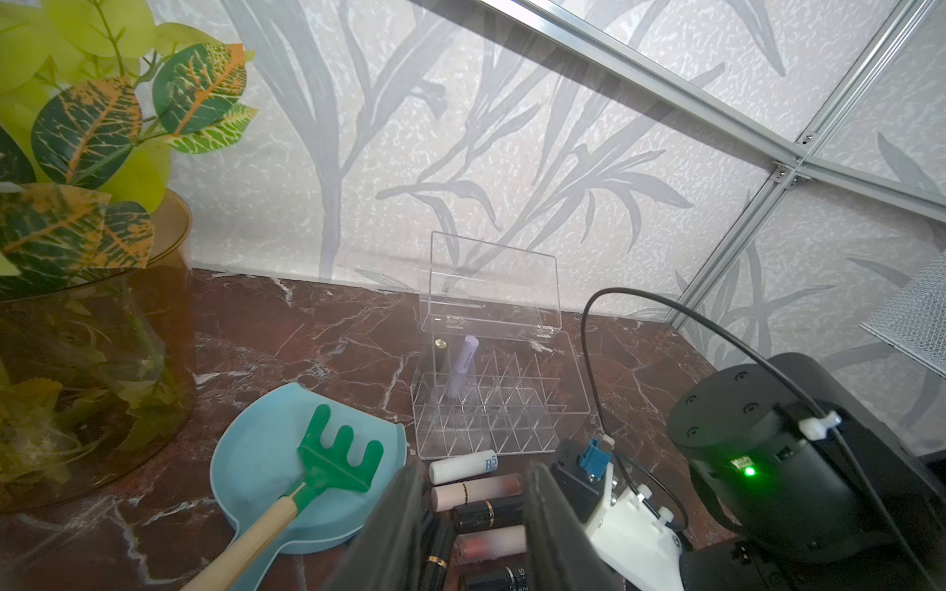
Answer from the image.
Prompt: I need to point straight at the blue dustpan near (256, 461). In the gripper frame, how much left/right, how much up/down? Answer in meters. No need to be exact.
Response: left: 0.18 meters / down: 0.15 meters

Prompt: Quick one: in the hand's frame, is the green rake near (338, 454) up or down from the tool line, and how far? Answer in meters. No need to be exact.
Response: down: 0.16 meters

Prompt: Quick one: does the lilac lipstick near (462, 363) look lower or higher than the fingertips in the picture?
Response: higher

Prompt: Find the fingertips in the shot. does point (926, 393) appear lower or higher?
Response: higher

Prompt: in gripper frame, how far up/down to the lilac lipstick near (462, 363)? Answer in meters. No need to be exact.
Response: down: 0.14 meters

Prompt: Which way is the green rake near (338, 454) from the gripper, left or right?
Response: left

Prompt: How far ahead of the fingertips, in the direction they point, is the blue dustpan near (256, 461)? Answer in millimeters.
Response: about 125 millimeters

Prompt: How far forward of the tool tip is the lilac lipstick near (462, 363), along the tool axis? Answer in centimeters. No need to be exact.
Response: about 24 centimeters

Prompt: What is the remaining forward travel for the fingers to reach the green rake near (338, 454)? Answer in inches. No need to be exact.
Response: about 5 inches

